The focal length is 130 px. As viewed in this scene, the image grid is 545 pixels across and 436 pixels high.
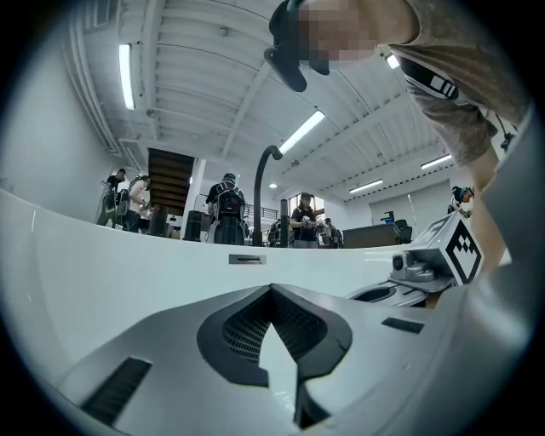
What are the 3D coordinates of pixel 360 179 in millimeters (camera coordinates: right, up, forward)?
(2826, 1243, 3582)

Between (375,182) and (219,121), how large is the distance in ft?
14.40

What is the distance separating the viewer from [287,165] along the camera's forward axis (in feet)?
11.26

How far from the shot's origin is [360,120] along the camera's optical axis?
1.77 meters

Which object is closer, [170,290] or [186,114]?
[170,290]

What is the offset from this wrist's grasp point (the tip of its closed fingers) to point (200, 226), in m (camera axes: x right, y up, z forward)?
(-0.198, 0.029, 0.204)

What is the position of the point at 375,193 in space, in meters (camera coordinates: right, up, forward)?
(4.208, 0.993, 4.434)

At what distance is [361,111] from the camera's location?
160.1cm

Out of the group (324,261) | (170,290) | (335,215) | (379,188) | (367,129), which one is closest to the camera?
(170,290)

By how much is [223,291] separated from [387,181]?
557.0 cm

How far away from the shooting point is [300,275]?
40.8 cm

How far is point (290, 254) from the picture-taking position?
1.341ft

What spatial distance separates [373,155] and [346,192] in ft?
7.04

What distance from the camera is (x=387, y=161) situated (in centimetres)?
268.8

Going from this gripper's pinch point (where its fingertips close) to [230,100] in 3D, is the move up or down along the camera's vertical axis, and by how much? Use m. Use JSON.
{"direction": "up", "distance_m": 1.991}

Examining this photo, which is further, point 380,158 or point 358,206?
point 358,206

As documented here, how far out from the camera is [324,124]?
204.8cm

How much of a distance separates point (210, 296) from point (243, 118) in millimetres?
2711

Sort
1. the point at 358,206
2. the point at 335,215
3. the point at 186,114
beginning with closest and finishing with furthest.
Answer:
the point at 186,114 → the point at 358,206 → the point at 335,215

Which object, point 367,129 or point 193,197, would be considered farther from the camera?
point 193,197

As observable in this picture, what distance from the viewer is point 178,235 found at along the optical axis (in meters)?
2.23

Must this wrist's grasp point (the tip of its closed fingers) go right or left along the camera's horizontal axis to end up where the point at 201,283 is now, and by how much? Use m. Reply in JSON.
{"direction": "left", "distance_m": 0.173}

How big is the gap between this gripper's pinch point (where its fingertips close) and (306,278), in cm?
36.3

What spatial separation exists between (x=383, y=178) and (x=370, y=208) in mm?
1535

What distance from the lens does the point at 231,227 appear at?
35.7cm

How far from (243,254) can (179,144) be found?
10.680ft

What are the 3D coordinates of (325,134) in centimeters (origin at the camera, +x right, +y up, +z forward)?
(109.8, 172.1, 228.9)
